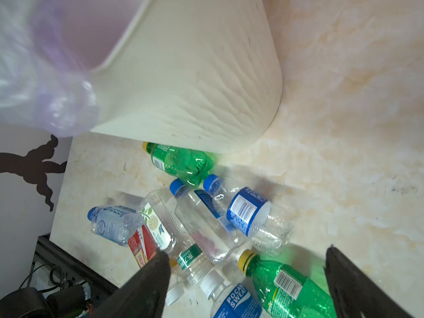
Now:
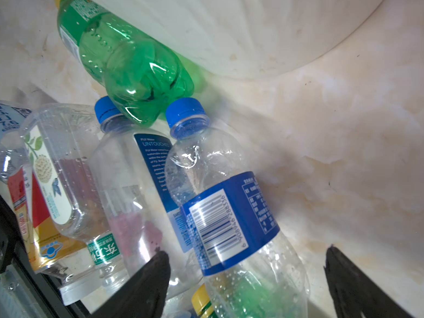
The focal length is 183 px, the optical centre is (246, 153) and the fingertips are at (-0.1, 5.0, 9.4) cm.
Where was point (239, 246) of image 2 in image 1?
[253, 209]
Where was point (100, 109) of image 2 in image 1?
[173, 187]
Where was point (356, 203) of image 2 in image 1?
[297, 187]
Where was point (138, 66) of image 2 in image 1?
[191, 161]
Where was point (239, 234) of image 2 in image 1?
[251, 205]
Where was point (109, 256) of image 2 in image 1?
[189, 261]
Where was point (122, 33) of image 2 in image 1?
[181, 151]
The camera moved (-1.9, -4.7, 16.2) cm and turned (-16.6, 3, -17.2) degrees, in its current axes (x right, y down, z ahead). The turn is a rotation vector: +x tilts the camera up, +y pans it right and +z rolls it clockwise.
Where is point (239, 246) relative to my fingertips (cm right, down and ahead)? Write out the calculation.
Same point in image 1: (253, 209)
Lens distortion: small
Corrected for the turn = (253, 209) rotated by (16.6, -3, 17.2) degrees = (235, 153)
Disparity in y = 153 - 246 = -93 px
Pixels from centre = 153 - 153 = 0 px
Depth = (focal length * move down - pixels from centre * move ahead) / disparity = (183 * (-4.7) - 0 * 16.2) / (-93) = (-860.1 - 0) / (-93) = -860.1 / (-93) = 9.2 cm
Right of the camera ≈ -0.4 cm
Down from the camera ≈ 4.4 cm
Offset = (right, down, depth) - fingertips = (-0.4, 4.4, 9.2) - (-0.1, 5.0, 9.4) = (-0.3, -0.6, -0.2) cm
Is that point where the fingertips would close? yes
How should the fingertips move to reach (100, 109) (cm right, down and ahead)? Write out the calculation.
Same point in image 1: (173, 187)
Lens distortion: small
Corrected for the turn = (173, 187) rotated by (16.6, -3, 17.2) degrees = (162, 109)
Disparity in x = 162 - 100 = 62 px
Pixels from centre = 162 - 246 = -84 px
Depth = (focal length * move right - pixels from centre * move ahead) / disparity = (183 * (-1.9) - (-84) * 16.2) / 62 = (-347.7 - (-1360.8)) / 62 = 1013.1 / 62 = 16.3 cm
Right of the camera ≈ -13.0 cm
Down from the camera ≈ -3.7 cm
Offset = (right, down, depth) - fingertips = (-13.0, -3.7, 16.3) - (-0.1, 5.0, 9.4) = (-12.9, -8.7, 6.9) cm
Is that point where the fingertips would close? no
